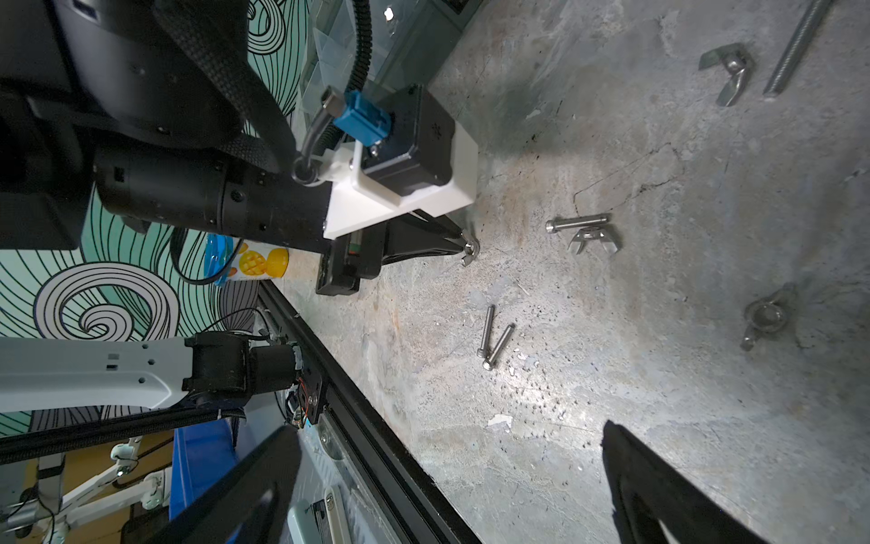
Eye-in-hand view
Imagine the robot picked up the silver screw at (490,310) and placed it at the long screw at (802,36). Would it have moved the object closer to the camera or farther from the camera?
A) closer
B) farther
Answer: A
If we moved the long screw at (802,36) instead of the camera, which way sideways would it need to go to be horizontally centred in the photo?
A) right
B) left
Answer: B
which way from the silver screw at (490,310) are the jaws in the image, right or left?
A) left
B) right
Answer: A
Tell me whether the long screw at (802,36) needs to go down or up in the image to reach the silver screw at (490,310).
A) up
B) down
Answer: B
